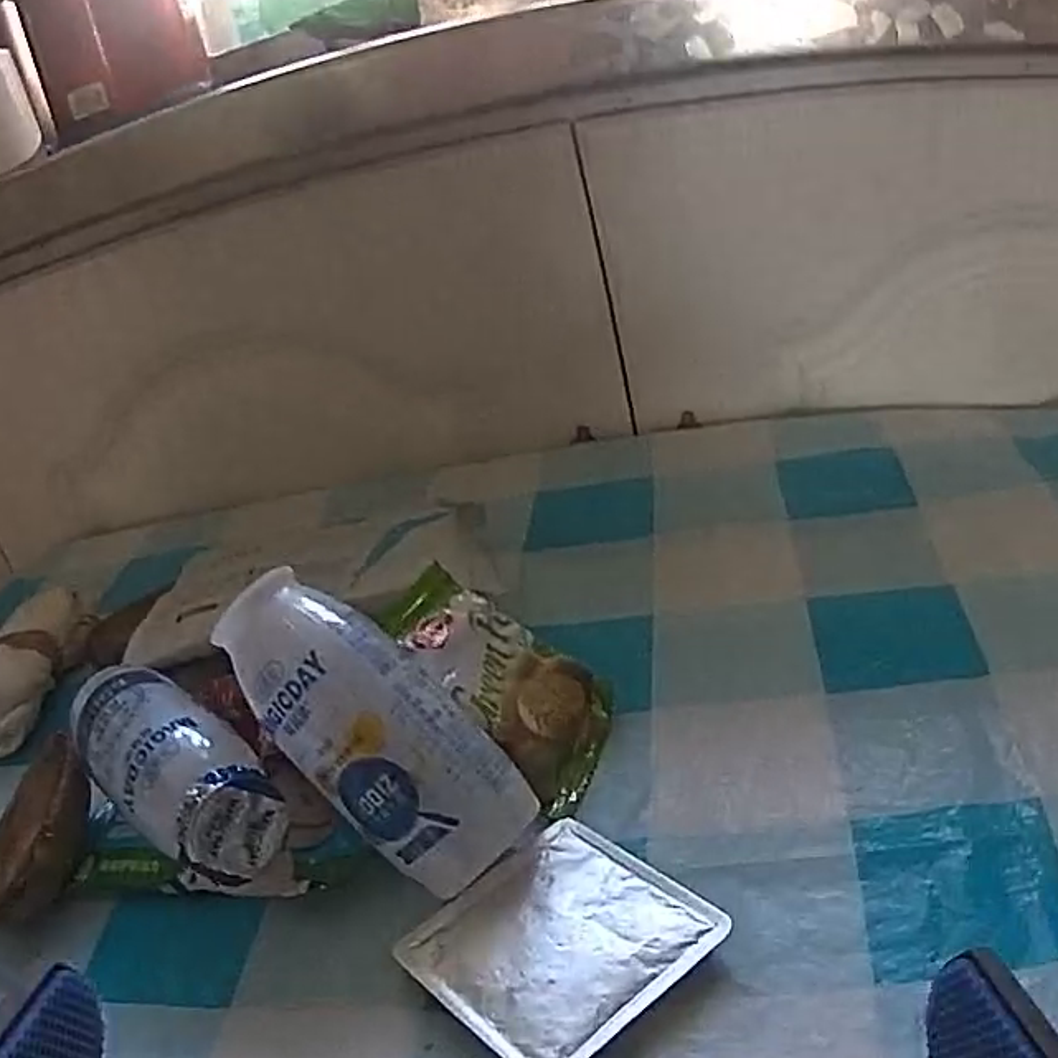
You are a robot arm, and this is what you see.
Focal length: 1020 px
- the bottle at x=337, y=695 length: 9.6 centimetres
- the bottle at x=337, y=695 width estimate: 4.0 centimetres
